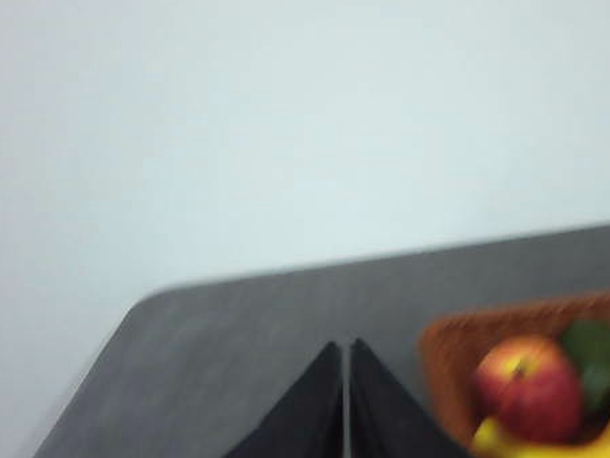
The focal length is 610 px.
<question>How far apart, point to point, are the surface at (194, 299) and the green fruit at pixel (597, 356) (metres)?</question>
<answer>Close to 0.480 metres.</answer>
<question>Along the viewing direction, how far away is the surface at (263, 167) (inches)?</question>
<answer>Somewhere near 28.1 inches.</answer>
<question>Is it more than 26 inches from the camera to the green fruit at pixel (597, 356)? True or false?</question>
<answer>false</answer>
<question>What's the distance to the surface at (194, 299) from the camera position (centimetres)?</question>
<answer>75.5 centimetres.</answer>
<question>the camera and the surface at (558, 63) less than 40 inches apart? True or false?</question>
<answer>true</answer>
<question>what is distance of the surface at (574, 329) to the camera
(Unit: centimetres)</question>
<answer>About 43.5 centimetres from the camera.</answer>
